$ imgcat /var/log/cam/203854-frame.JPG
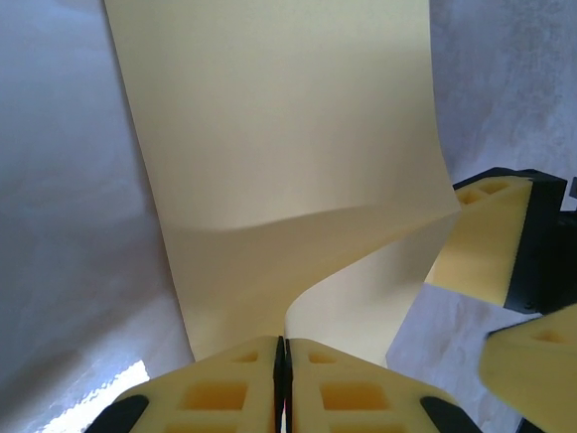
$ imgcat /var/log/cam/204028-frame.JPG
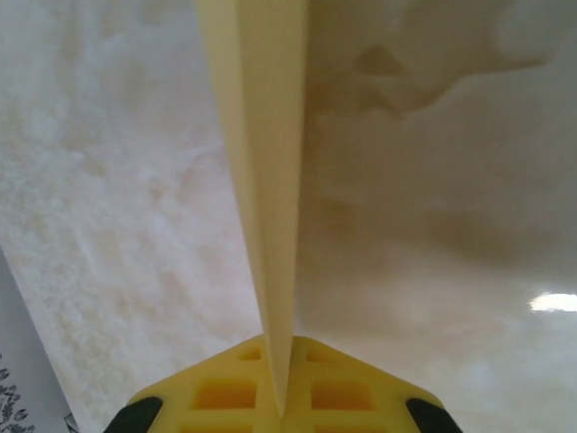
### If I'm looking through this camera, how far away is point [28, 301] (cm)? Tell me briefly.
Around 44.2cm.

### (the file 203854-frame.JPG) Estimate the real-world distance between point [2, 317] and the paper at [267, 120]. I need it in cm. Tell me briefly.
About 9.0cm.

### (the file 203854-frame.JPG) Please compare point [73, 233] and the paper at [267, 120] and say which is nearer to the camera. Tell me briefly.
Pretty sure it's point [73, 233].

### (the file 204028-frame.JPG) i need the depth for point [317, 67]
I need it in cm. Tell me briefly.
11.9cm, roughly.

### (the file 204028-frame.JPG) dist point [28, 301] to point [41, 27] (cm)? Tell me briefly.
The distance is about 34.3cm.

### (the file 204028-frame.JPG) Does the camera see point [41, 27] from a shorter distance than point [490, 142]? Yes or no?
no

